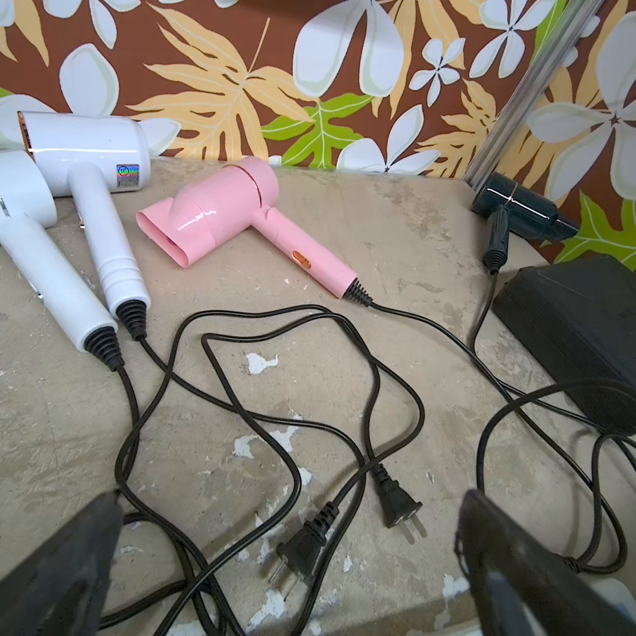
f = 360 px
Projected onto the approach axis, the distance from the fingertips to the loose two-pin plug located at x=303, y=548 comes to 7 centimeters.
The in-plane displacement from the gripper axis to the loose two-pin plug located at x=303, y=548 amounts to 1 centimeter right and 14 centimeters down.
